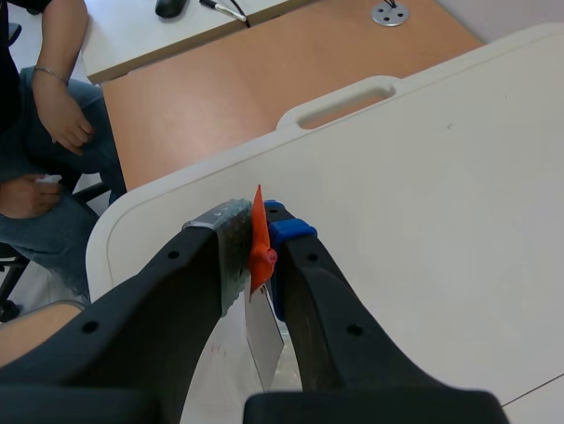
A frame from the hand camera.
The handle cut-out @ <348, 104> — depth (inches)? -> Approximately 14.4 in.
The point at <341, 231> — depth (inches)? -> Approximately 11.6 in.
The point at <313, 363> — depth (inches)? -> Approximately 3.0 in.
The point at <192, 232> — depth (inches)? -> Approximately 4.0 in.
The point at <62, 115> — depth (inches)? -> Approximately 29.4 in.
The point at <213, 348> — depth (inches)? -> Approximately 10.4 in.
